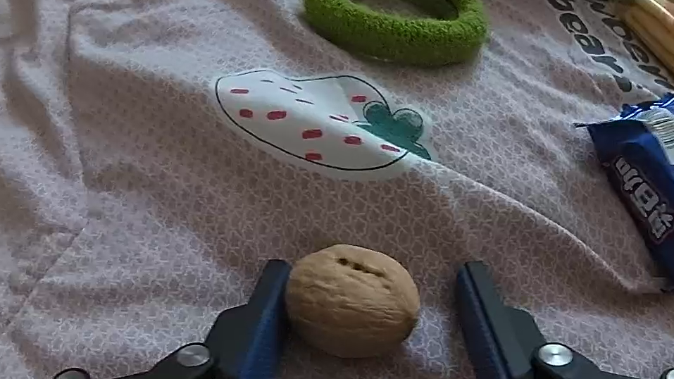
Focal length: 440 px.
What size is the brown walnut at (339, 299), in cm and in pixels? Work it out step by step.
Actual span: about 3.3 cm
Endpoints: (286, 287), (418, 318)
Span in the image = sqrt((418 - 286)^2 + (318 - 287)^2) = 136 px
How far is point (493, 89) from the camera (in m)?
0.168
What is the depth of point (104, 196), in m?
0.121
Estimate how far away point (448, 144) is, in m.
0.146
